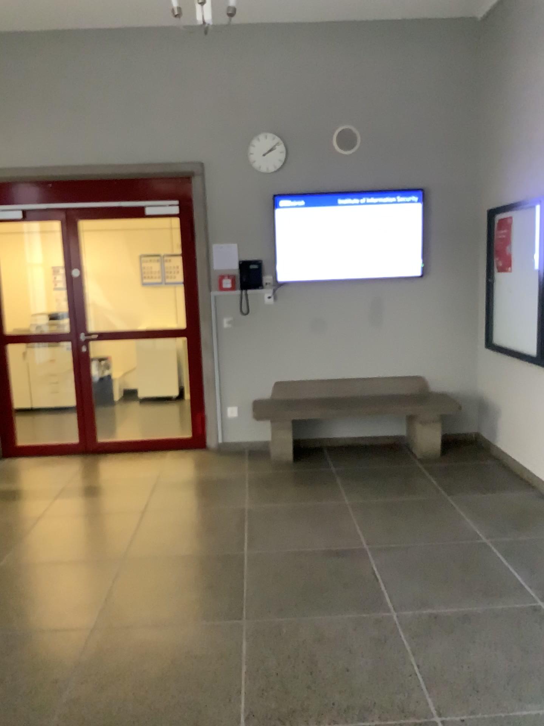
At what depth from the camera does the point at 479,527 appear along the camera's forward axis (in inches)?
144

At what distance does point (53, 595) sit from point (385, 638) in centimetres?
165

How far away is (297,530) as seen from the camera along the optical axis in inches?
146

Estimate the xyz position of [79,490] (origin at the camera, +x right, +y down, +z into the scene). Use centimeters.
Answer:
(-142, 100, 450)

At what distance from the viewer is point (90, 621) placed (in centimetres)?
282

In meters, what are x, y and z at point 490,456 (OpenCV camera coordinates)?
(1.71, 0.79, 4.74)

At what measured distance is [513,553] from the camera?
10.9 ft

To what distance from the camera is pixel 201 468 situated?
16.3ft

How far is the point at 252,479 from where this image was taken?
183 inches

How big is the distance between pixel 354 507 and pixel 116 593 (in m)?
1.66

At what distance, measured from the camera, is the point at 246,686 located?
237 centimetres

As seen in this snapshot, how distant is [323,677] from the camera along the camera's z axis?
94.3 inches

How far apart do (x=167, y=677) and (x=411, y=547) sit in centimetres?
159

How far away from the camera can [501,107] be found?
4.71m

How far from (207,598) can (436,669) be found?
1.13 metres

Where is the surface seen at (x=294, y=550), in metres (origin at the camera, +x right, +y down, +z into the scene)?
(0.14, 1.11, 3.46)
